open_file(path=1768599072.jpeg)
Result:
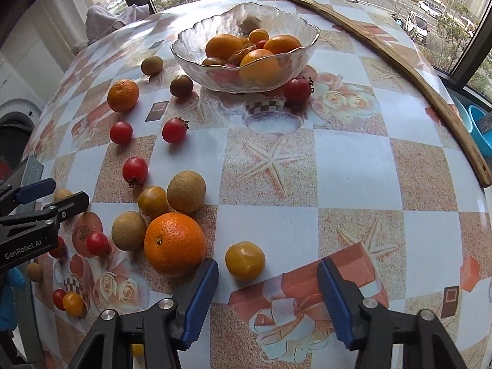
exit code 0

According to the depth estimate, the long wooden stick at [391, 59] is 163mm from the camera.
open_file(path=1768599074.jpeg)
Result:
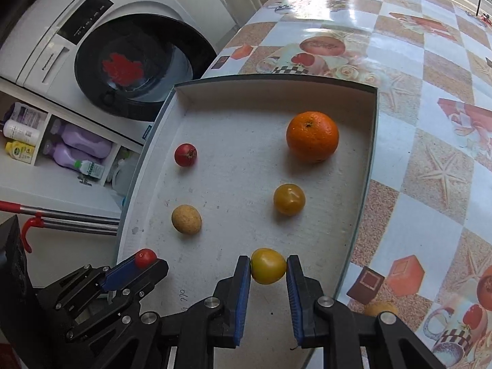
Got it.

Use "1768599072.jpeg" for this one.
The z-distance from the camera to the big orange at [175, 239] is 101mm.
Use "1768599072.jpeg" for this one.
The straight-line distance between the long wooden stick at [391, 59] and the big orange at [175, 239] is 278mm.
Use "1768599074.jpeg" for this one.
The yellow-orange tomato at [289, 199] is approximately 22mm in width.
